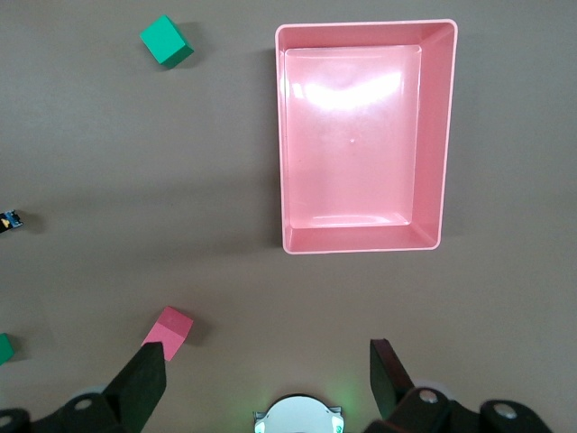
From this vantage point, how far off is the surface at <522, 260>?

Its depth is about 64.3 cm.

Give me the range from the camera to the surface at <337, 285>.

Close to 65.7 cm.

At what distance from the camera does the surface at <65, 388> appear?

Somewhere near 72.1 cm.

